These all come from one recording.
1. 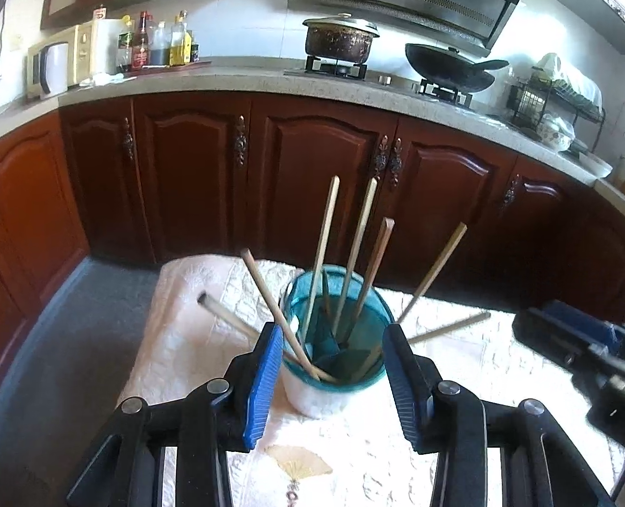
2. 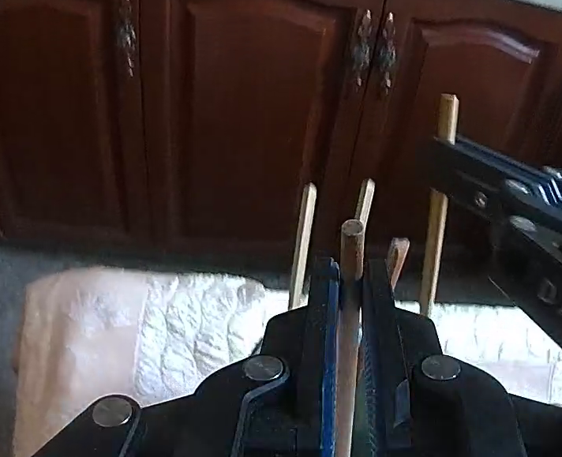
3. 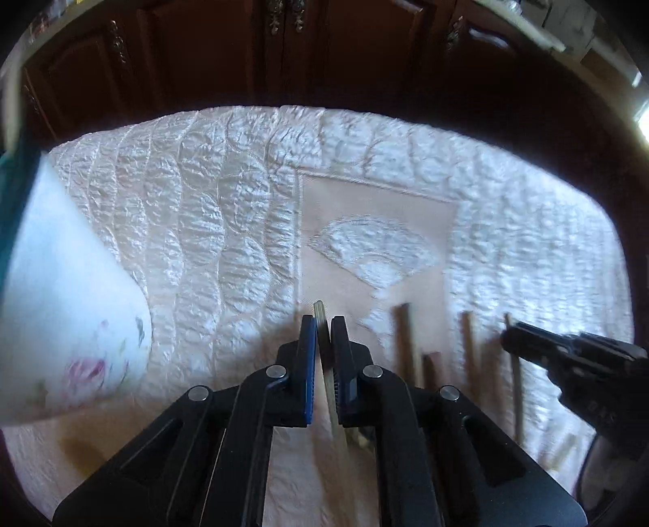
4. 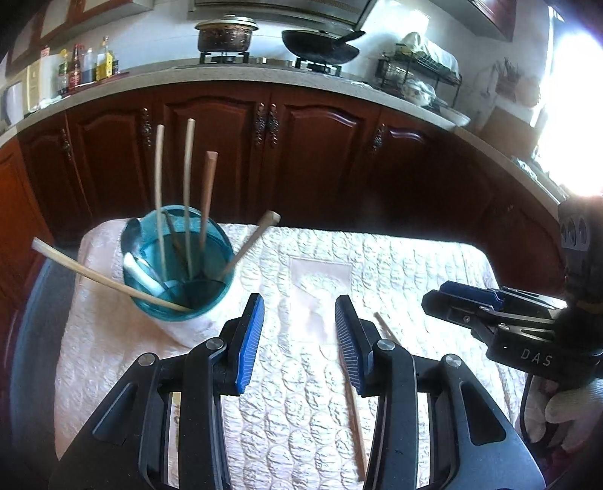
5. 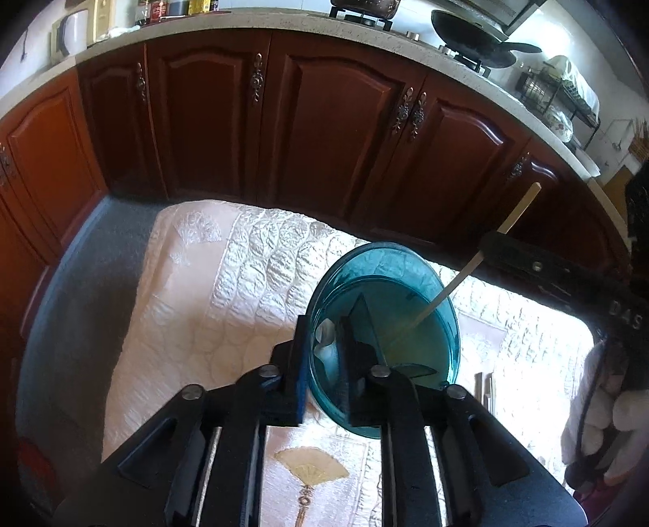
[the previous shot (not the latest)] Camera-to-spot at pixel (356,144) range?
Approximately 31.5 inches
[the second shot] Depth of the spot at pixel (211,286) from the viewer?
Approximately 17.2 inches
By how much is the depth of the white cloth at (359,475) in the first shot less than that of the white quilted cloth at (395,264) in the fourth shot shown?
5.4 inches
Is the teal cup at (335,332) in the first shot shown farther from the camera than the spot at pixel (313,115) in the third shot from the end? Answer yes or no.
Yes
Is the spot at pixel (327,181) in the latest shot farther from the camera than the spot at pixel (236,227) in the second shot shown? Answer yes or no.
No
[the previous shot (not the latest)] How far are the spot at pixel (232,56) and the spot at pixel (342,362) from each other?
Approximately 42.1 inches
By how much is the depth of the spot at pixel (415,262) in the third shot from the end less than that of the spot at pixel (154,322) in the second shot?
10.3 inches
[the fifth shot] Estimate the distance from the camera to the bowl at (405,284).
Approximately 7.2 inches
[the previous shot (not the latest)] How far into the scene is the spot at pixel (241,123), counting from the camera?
Approximately 26.6 inches
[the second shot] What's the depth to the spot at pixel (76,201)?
Approximately 39.1 inches
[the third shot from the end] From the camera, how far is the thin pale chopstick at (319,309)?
Approximately 5.2 inches
